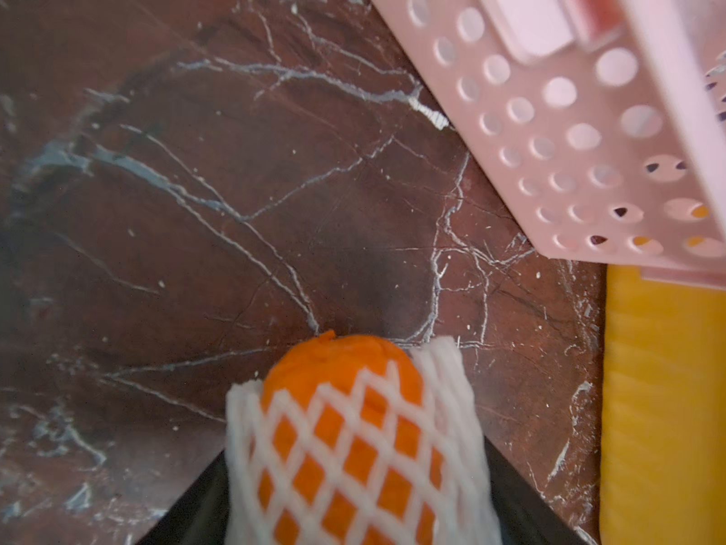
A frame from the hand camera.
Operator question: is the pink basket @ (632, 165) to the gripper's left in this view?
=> no
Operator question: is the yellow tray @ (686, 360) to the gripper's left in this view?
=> no
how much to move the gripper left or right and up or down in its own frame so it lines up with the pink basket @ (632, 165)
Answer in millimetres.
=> right: 78, up: 74
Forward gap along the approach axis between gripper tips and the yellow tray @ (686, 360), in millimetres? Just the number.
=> 42
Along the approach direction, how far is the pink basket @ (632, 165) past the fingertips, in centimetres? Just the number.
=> 3
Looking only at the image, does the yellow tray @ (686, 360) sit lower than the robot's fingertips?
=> no
